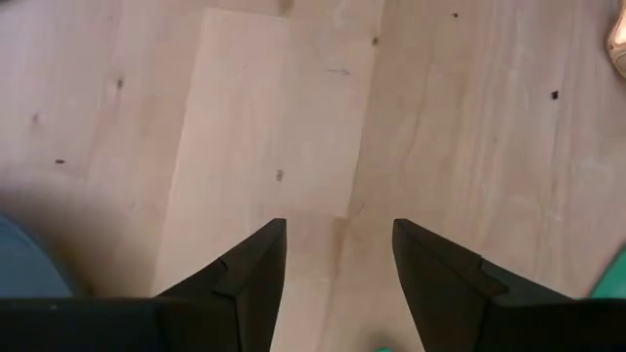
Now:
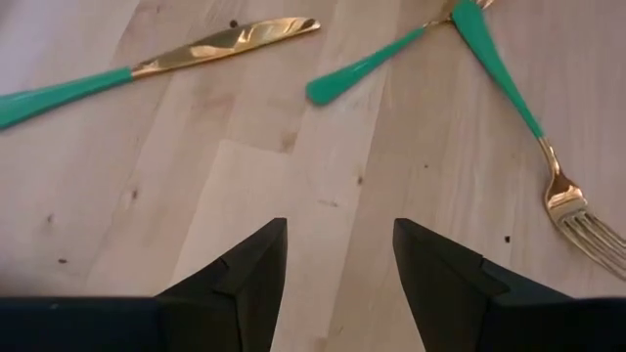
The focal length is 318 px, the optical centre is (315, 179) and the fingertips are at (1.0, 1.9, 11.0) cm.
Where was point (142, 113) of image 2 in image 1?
out of view
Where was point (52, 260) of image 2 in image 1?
[49, 161]
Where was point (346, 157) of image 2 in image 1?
[357, 16]
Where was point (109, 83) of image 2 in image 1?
out of view
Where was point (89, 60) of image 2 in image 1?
out of view
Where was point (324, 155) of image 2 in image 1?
[330, 16]
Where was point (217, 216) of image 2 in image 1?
[213, 100]
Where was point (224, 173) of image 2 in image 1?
[215, 49]
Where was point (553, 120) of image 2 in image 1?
out of view
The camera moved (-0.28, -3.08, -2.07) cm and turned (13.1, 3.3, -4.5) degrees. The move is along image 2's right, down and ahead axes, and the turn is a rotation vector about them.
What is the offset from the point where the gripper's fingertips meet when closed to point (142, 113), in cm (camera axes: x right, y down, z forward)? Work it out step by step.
In image 1: out of view, so can't triangulate
Estimated depth ≈ 20.9 cm
Right of the camera = (x − centre x) × depth / focal length = (142 − 315) × 20.9 / 318 = -11.4 cm
Down from the camera = (y − centre y) × depth / focal length = (113 − 179) × 20.9 / 318 = -4.3 cm
Offset = (right, down, depth) − fingertips = (-11.4, -4.3, 20.9) − (1.0, 1.9, 11.0) = (-12.4, -6.2, 9.9) cm
Between the fingers? no
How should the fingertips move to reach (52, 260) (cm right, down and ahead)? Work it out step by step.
In image 1: (49, 161)
Lens distortion: small
Corrected for the turn = (49, 161) rotated by (-13.1, -3.3, 4.5) degrees = (14, 212)
Parallax in y = 212 − 260 = -48 px
Pixels from centre = 212 − 179 = 33 px
Depth = (focal length × move down − pixels from centre × move ahead) / parallax = (318 × (-3.08) − 33 × (-2.07)) / (-48) = (-979.44 − (-68.31)) / (-48) = -911.13 / (-48) = 19.0 cm
Right of the camera ≈ -15.9 cm
Down from the camera ≈ 4.9 cm
Offset = (right, down, depth) − fingertips = (-15.9, 4.9, 19.0) − (1.0, 1.9, 11.0) = (-16.9, 3.0, 8.0) cm
Between the fingers? no
